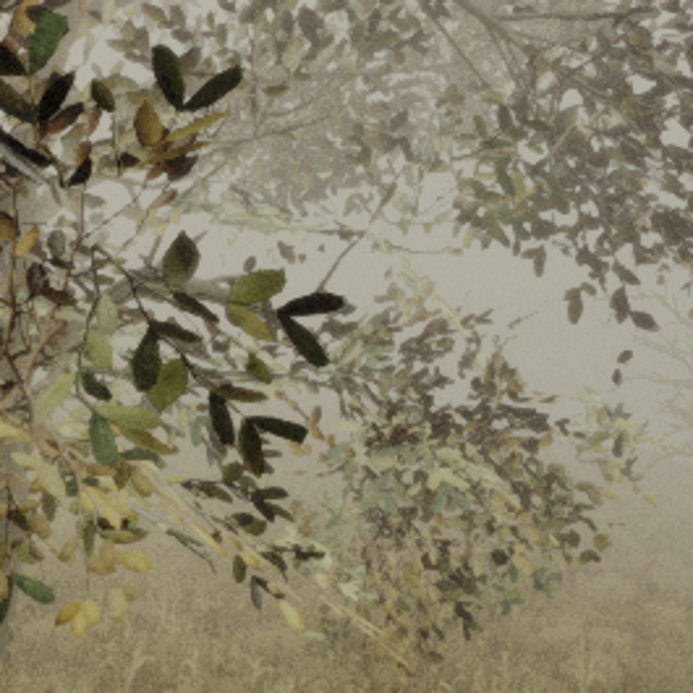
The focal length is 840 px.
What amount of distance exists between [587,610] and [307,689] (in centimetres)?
584

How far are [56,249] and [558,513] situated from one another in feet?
19.9

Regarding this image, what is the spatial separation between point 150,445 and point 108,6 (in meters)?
2.06

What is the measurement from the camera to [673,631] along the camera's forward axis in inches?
454

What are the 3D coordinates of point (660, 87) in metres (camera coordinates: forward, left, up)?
(5.01, -1.97, 1.64)

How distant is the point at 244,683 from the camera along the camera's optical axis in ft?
26.8

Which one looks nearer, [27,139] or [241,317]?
[241,317]

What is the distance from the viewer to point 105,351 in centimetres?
263

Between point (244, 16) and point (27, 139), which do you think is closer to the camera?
point (27, 139)

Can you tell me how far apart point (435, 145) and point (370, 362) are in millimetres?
1541

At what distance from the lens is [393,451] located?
21.0 feet

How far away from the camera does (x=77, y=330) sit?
543cm

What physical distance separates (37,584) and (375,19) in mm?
3938

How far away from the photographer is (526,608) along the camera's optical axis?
11.8 metres

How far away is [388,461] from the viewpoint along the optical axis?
6.33m

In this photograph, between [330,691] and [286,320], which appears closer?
[286,320]

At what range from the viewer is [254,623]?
9.82 meters

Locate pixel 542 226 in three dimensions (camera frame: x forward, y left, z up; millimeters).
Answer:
(6635, -1589, 1008)

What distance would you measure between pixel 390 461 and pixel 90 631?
363cm

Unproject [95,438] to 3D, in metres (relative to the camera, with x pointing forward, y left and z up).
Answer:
(2.60, 0.75, -0.26)

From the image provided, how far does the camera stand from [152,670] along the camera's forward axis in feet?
26.4

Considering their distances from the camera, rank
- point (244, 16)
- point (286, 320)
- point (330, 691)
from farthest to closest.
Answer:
1. point (330, 691)
2. point (244, 16)
3. point (286, 320)

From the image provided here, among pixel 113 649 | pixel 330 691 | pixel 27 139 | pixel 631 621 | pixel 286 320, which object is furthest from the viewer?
pixel 631 621
